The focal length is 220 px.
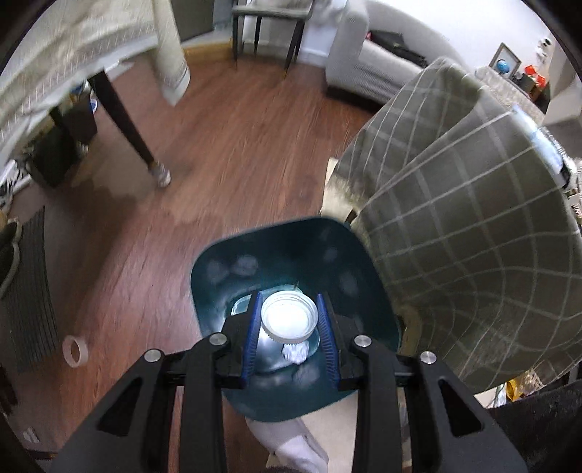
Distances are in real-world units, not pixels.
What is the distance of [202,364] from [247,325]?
3.1 centimetres

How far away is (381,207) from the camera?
221 mm

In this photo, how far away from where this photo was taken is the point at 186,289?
489 mm

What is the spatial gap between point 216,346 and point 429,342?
317 millimetres

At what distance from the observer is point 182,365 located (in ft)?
0.213

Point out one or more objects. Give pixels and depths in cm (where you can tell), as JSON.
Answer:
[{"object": "white plastic lid", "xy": [289, 321], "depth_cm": 12.0}, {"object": "tape roll", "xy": [75, 351]}, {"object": "open dark teal trash bin", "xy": [349, 262], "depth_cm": 32.6}, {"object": "checked tablecloth", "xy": [473, 255], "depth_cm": 14.4}]

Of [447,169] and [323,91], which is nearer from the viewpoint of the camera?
[447,169]

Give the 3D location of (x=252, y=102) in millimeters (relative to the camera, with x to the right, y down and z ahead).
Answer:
(-166, -626, 860)

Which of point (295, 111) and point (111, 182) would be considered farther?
point (295, 111)

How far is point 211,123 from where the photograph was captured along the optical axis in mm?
756

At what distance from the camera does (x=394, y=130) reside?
0.238m

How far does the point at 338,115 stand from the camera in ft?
3.032

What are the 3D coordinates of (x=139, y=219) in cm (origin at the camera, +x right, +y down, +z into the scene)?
(-43.2, -6.1, 53.7)

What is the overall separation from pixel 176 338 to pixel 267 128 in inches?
30.37

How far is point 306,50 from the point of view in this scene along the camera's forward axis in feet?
3.757

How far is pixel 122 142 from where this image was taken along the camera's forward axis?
651 mm

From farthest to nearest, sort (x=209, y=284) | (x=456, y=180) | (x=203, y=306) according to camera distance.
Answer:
(x=209, y=284) → (x=203, y=306) → (x=456, y=180)

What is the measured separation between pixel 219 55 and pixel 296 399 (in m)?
1.720
